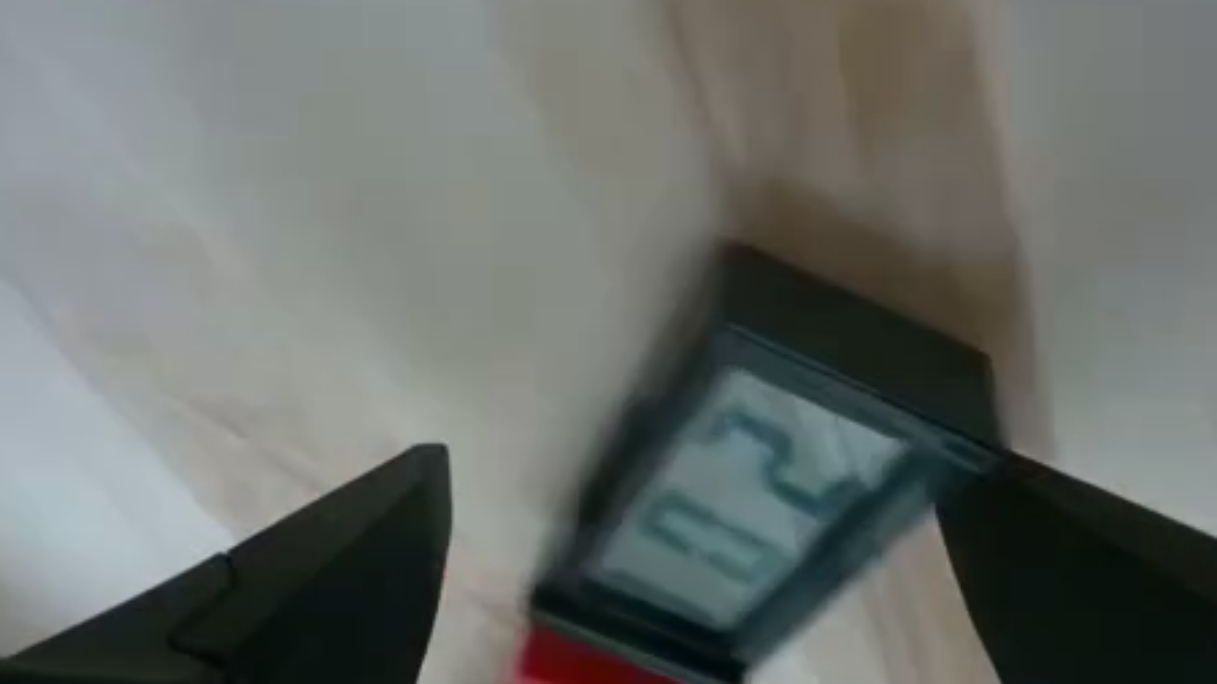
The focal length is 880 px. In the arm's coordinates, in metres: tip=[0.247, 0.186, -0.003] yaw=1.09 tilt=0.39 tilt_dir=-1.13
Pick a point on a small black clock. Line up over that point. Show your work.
Small black clock: at (804, 428)
Going straight down, the gripper lands at: (708, 481)
Offset right in the picture ~ 0.010 m
Offset up in the picture ~ 0.014 m
Picture right, in the arm's axes = (cos(yaw), sin(yaw)) = (cos(1.09), sin(1.09)) = (0.462, 0.887)
Picture up, in the arm's axes = (-sin(yaw), cos(yaw)) = (-0.887, 0.462)
Move = offset right * picture right + offset up * picture up = 0.010 * (0.462, 0.887) + 0.014 * (-0.887, 0.462) = (-0.008, 0.015) m
Target = tip + move = (0.247, 0.186) + (-0.008, 0.015) = (0.239, 0.201) m
Length of the move = sqrt((-0.008)**2 + 0.015**2) = 0.017 m
Lined up to begin with (within 0.02 m)? 0.017 < 0.02, so yes
